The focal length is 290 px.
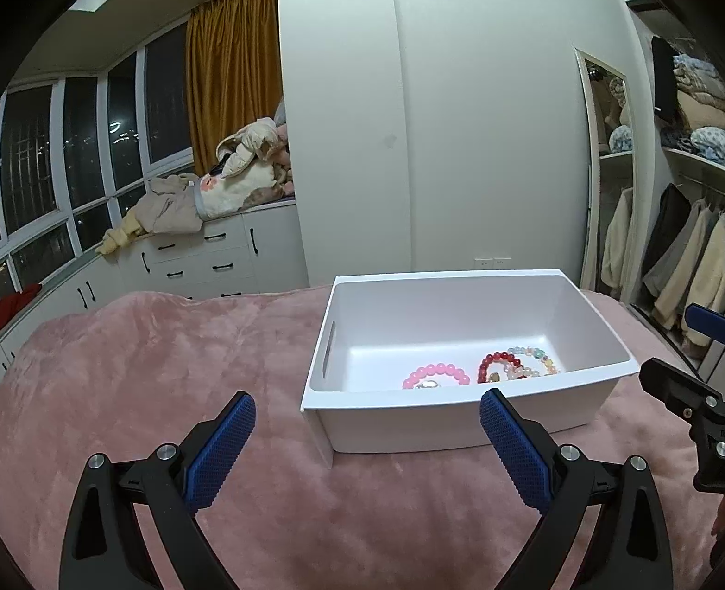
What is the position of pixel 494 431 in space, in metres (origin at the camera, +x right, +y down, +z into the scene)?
(0.050, 0.051, 0.090)

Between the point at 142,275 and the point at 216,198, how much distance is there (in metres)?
0.787

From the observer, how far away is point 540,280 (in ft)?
0.982

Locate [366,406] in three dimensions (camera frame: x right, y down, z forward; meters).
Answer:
(0.002, 0.072, 0.174)

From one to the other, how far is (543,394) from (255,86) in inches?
77.60

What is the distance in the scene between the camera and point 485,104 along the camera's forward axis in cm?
80.7

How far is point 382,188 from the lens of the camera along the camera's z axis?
89.2 centimetres

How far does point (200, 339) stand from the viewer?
395mm

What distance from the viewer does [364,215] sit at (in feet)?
3.085

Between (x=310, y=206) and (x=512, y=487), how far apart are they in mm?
931

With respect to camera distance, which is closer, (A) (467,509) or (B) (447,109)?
(A) (467,509)

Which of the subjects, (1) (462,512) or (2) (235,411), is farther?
(1) (462,512)

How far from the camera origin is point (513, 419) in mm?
80

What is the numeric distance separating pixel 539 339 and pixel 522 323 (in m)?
0.043

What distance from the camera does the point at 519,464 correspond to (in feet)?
0.220

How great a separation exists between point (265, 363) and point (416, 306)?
20.3cm

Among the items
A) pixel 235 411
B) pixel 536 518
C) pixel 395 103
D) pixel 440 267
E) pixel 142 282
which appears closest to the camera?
pixel 235 411

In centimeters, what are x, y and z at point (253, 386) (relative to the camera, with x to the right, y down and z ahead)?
(-13.2, 10.8, 31.3)

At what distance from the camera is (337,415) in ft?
0.648

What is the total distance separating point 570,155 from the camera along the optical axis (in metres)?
0.853

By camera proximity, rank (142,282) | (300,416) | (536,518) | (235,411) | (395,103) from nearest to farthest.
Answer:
(235,411), (536,518), (300,416), (395,103), (142,282)

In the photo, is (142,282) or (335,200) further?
(142,282)

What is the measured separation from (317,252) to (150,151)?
1.853m
